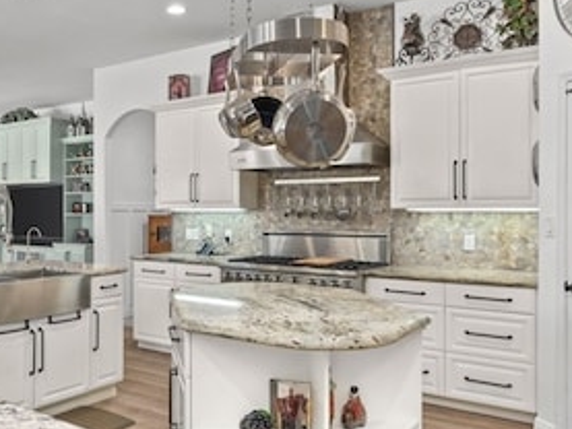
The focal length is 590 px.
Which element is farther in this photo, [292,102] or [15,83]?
[15,83]

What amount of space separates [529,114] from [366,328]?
250 cm

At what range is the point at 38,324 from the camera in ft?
11.2

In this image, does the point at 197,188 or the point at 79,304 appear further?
the point at 197,188

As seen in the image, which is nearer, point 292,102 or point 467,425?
point 292,102

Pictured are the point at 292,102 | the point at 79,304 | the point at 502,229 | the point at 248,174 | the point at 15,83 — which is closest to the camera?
the point at 292,102

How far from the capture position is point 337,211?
16.5 feet

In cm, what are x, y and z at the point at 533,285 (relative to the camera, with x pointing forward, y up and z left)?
(373, -42, -143)

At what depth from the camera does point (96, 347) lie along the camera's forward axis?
12.5 feet

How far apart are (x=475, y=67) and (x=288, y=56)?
1984 millimetres

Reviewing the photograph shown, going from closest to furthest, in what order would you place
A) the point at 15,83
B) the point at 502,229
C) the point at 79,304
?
1. the point at 79,304
2. the point at 502,229
3. the point at 15,83

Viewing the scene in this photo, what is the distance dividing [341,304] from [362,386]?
385mm

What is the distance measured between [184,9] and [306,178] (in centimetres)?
172

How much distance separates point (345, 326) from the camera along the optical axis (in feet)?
6.77

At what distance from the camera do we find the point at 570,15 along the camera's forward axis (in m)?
3.27

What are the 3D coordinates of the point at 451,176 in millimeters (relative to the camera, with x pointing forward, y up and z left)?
(4248, 262, -1095)

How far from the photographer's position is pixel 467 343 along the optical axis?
3937 mm

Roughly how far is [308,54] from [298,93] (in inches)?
7.9

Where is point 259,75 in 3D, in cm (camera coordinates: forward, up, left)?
(283, 66, 14)

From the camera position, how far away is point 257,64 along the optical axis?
8.81ft

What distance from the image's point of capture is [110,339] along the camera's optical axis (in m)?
3.98

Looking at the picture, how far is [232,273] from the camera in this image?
15.9 feet

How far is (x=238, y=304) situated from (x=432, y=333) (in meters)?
2.01
